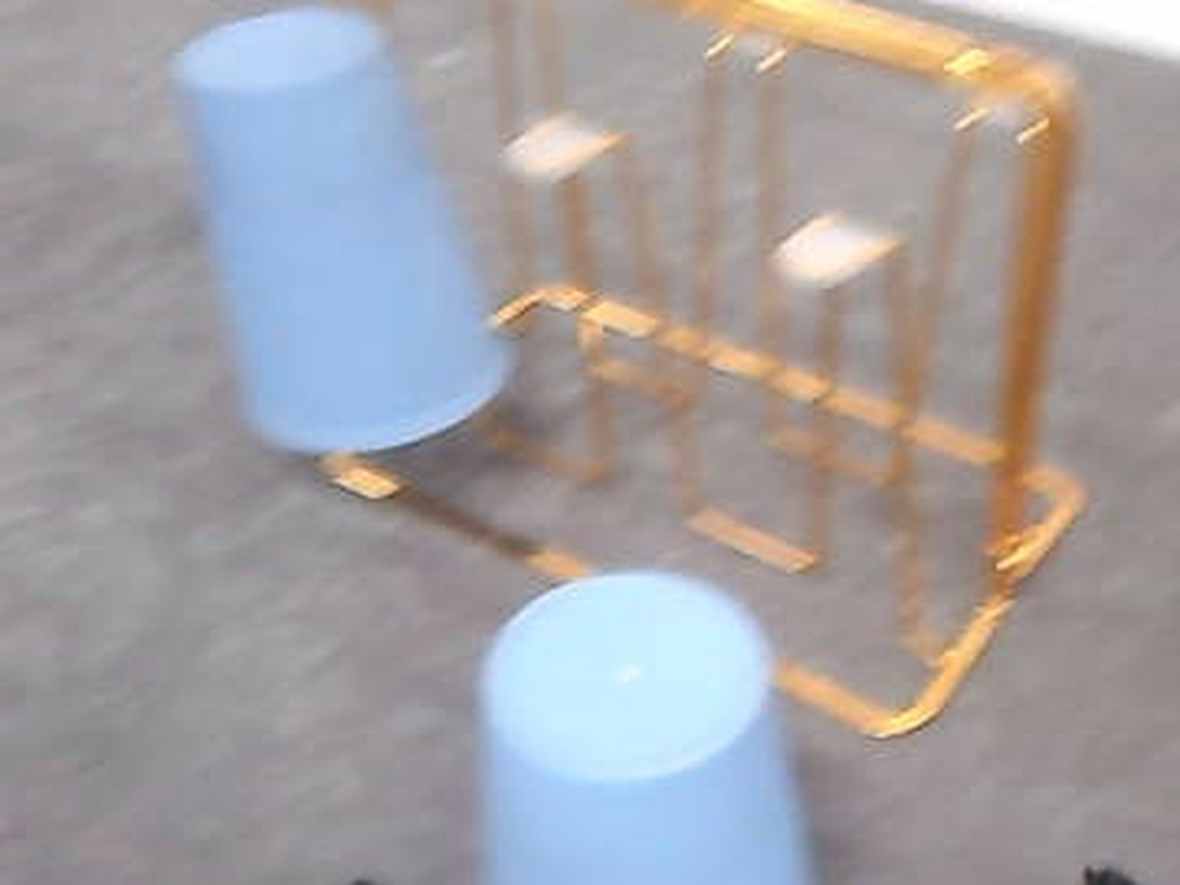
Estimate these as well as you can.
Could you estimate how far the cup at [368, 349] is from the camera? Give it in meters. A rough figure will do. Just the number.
0.43

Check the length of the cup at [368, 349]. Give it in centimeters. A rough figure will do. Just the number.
12

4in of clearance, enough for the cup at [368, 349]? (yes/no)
yes

